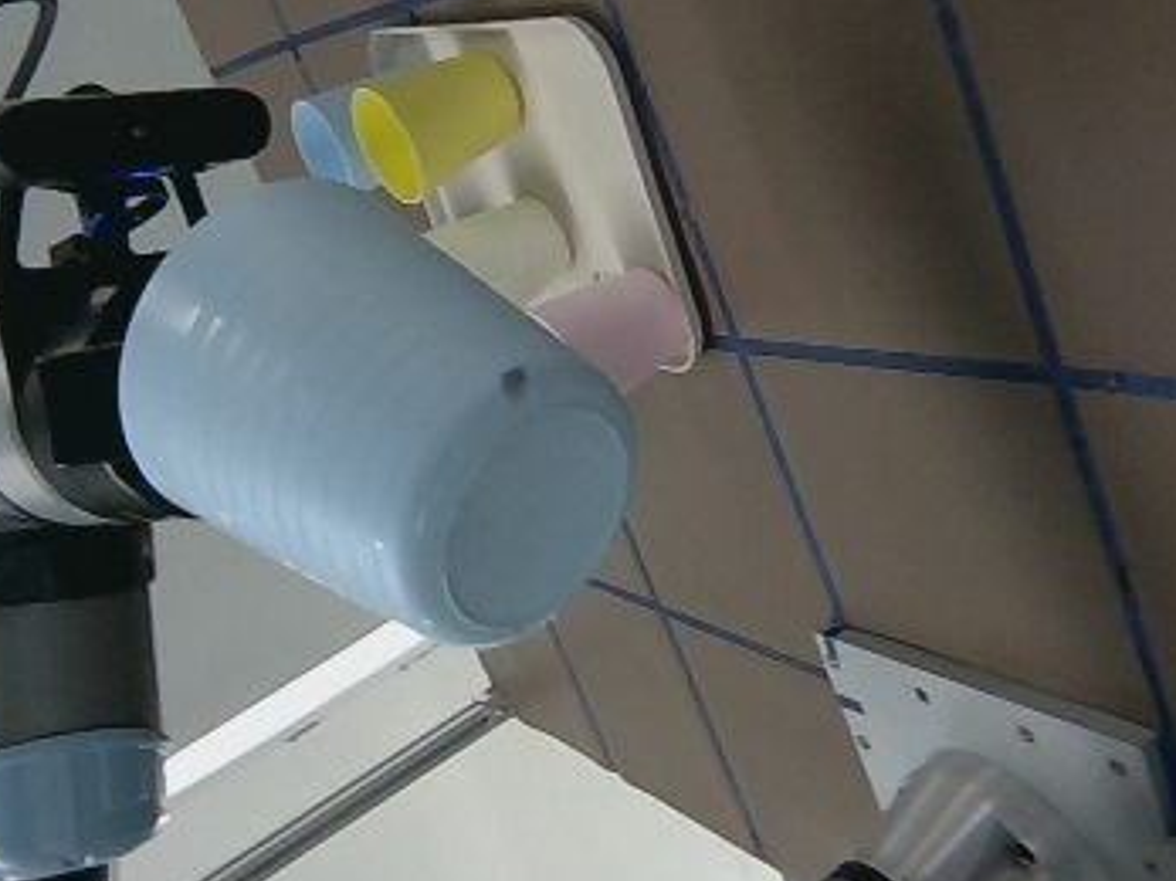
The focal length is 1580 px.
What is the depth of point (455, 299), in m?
0.353
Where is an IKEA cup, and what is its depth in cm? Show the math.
Pixel: (337, 398)
Edges: (150, 281), (608, 538)
Span in the image = sqrt((608 - 150)^2 + (538 - 281)^2) = 525 px
True span ≈ 12.3 cm
Depth = focal length * true span / span in the image = 1580 * 12.3 / 525 = 37.0 cm
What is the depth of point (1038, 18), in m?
0.588
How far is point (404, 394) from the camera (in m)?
0.333
